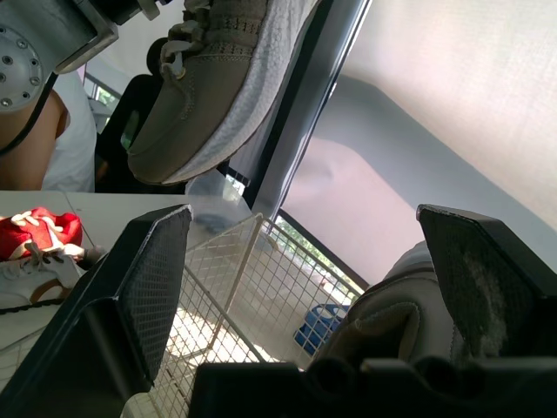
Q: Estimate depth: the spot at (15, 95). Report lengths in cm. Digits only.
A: 20.5
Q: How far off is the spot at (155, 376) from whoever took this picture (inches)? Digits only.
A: 2.9
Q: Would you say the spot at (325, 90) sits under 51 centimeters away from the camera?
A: No
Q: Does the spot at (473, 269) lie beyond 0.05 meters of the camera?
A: Yes
